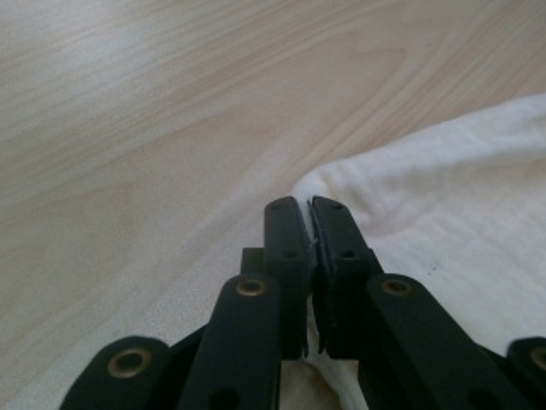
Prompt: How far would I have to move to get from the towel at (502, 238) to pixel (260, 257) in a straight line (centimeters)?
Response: 7.8 cm.

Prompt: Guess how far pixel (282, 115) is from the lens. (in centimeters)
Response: 14.3 cm.

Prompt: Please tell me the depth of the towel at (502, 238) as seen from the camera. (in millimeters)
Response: 113 mm.

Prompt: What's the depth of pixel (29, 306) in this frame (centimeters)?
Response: 10.0 cm.

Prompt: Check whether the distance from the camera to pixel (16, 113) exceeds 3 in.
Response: Yep.

